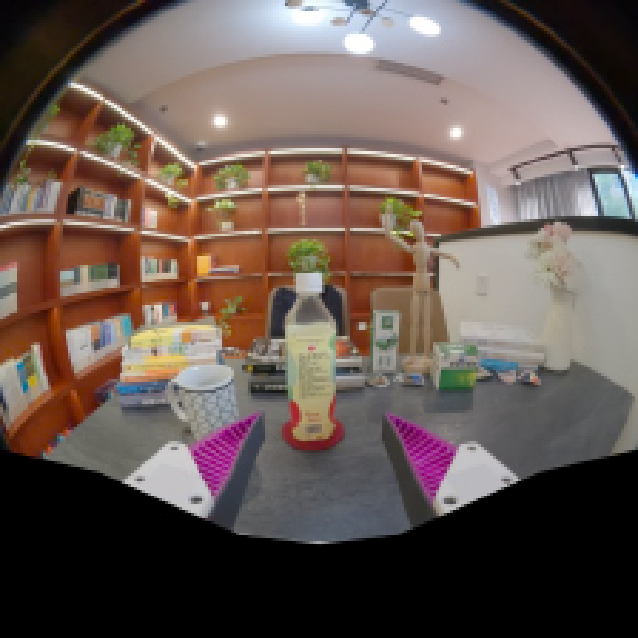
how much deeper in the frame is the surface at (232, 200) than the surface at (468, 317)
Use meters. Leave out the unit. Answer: 1.23
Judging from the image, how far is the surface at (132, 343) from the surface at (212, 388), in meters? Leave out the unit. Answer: 0.29
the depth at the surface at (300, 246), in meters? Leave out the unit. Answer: 2.29
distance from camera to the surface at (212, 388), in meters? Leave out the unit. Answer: 0.26
